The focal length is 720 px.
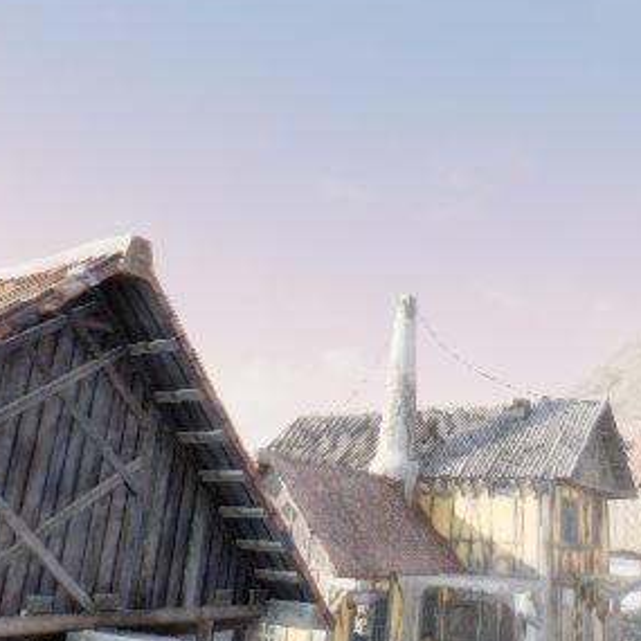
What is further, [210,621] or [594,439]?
[594,439]

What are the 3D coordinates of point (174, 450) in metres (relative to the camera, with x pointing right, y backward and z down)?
(-1.31, -7.07, 1.25)

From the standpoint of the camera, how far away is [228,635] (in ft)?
25.1

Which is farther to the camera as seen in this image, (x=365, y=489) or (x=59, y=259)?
(x=365, y=489)

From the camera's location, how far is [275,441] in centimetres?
3020

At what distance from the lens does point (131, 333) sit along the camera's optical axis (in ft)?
22.0

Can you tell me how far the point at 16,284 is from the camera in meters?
6.47

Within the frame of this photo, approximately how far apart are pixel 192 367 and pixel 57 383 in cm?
104

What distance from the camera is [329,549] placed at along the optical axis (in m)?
17.7

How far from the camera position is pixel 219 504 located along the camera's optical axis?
7.35 metres

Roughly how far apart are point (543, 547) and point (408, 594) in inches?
170

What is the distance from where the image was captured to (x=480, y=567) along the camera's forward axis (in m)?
21.6

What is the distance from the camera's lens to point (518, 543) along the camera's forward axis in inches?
828

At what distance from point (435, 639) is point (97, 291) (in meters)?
18.0

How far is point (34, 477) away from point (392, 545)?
51.7 feet

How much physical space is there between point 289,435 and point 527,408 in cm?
1052

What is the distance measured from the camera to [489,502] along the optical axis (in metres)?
22.1

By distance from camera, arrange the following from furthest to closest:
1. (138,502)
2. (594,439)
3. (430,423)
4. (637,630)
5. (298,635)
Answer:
(637,630) → (430,423) → (594,439) → (298,635) → (138,502)

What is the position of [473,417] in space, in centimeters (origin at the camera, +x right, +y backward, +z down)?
(573, -2581, 365)

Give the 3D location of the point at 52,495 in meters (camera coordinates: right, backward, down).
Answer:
(-2.06, -6.13, 1.42)

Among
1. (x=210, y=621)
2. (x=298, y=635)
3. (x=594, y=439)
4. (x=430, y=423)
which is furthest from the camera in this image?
(x=430, y=423)

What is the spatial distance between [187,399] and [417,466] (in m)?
17.9
